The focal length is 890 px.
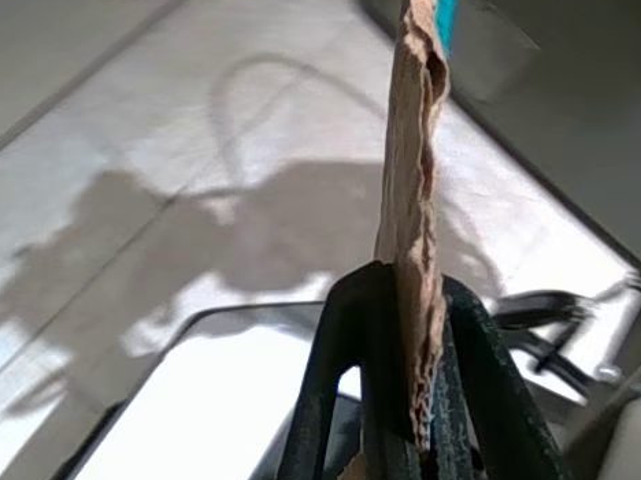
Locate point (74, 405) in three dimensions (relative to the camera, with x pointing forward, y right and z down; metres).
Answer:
(0.813, -0.227, 0.153)

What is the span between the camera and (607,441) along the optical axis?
1.232 ft

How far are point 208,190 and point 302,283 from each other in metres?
0.139

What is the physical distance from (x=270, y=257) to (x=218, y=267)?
60 mm

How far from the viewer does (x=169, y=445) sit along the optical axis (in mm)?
566

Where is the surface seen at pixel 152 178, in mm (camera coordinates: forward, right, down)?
(938, -174, -62)

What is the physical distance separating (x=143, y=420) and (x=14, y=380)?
284mm

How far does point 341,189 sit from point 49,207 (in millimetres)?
325

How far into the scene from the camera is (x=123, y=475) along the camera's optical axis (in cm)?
54.7

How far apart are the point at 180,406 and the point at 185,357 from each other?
1.39 inches

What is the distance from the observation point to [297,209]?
3.263 ft

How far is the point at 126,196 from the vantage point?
3.013 ft

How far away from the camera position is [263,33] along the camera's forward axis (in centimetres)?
107.1

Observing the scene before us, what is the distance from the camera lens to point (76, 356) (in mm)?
831

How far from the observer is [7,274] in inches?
32.93

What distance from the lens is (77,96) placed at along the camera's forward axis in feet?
3.074

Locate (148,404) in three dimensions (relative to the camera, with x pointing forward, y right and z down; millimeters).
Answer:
(575, -112, 107)
